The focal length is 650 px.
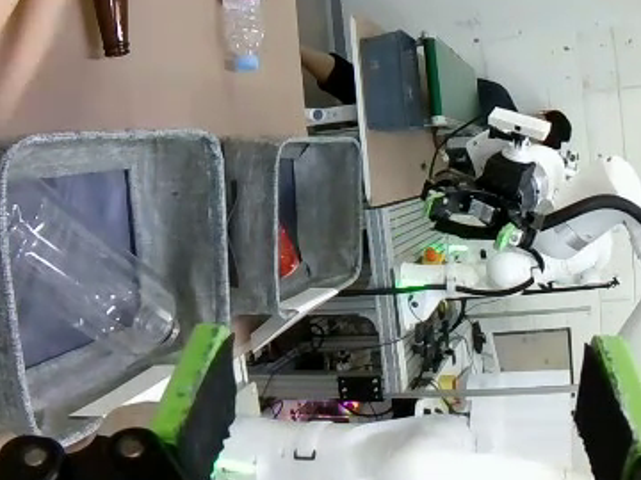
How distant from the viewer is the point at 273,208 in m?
0.748

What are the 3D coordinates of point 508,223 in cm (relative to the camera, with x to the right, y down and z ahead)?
(23.8, -2.0, 79.6)

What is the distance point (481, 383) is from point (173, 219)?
1.856 metres

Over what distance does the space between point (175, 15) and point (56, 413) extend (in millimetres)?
477

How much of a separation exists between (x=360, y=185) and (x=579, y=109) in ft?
8.874

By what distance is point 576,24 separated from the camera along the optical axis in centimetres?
318.5

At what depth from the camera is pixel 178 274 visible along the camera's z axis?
2.178 ft

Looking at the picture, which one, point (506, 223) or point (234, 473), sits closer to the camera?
point (506, 223)

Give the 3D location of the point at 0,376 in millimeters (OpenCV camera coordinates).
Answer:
(-219, 96, 401)

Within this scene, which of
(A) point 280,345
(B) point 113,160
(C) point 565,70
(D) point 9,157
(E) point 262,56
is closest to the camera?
(D) point 9,157

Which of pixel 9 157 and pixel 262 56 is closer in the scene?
pixel 9 157

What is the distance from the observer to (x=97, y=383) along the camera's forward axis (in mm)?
559

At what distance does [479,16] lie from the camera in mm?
3388

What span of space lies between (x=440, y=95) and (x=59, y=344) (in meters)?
1.729

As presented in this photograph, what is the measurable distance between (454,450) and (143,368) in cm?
44.0

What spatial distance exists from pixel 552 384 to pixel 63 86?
185.6 centimetres

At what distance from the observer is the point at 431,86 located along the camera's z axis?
2043mm

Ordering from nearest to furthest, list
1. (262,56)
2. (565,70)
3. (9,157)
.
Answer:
1. (9,157)
2. (262,56)
3. (565,70)

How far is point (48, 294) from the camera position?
0.533 meters

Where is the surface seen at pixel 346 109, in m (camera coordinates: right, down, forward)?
(0.082, -0.424, 2.065)

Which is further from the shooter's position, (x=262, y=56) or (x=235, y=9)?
(x=262, y=56)

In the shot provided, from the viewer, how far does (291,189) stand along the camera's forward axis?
990 mm

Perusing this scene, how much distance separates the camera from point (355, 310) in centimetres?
208.8
